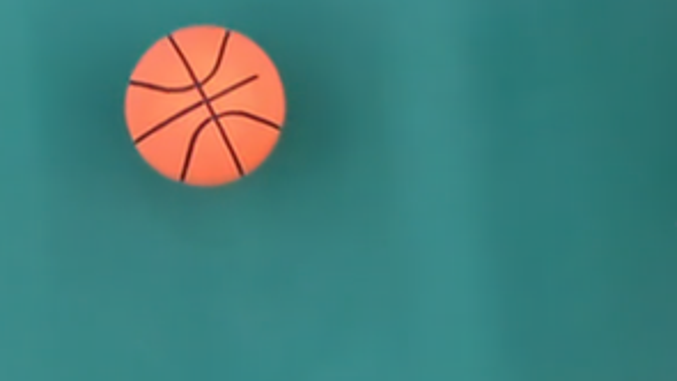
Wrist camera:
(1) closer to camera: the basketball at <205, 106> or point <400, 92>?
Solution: The basketball at <205, 106>
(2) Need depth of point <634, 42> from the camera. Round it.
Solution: 18 inches
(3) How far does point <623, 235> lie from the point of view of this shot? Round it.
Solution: 18 inches
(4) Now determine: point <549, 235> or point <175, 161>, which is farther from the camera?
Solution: Point <549, 235>
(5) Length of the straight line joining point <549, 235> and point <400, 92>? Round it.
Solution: 3 inches
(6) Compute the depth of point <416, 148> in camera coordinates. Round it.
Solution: 17 inches
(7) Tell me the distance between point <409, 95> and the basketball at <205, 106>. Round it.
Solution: 4 inches
